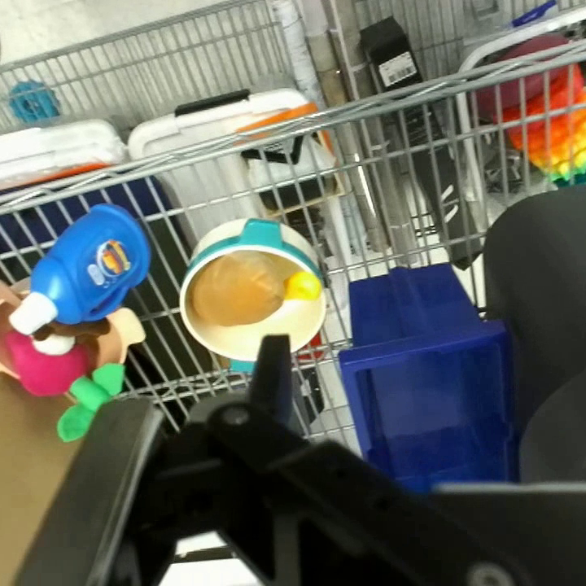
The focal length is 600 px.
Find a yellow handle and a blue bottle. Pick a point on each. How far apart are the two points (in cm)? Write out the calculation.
Yellow handle: at (301, 283), depth ≈ 49.4 cm
Blue bottle: at (91, 269), depth ≈ 46.4 cm
Offset across the image ≈ 16.1 cm
Depth offset = 49.4 − 46.4 = 3.0 cm
Distance = √(offset across the image² + depth offset²) = √(16.1² + 3.0²) = 16.4 cm
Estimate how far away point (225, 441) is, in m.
0.107
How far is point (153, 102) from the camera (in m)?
1.116
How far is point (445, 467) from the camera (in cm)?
54.9
